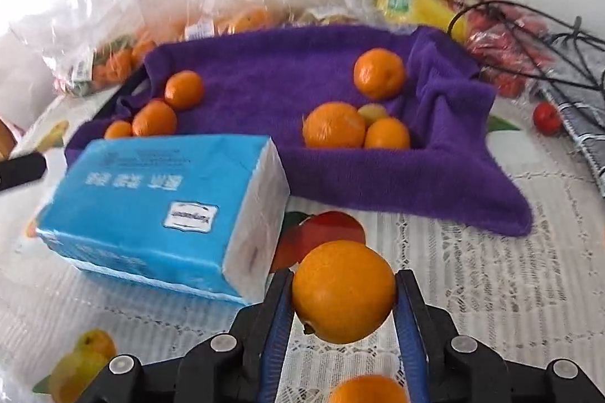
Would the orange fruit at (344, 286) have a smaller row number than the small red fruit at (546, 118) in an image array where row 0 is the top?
no
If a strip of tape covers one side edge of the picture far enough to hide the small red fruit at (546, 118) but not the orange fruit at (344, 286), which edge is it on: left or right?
right
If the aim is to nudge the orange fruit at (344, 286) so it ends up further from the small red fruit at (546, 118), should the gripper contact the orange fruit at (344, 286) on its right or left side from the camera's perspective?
right
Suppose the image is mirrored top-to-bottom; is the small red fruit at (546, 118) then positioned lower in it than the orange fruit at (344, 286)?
yes
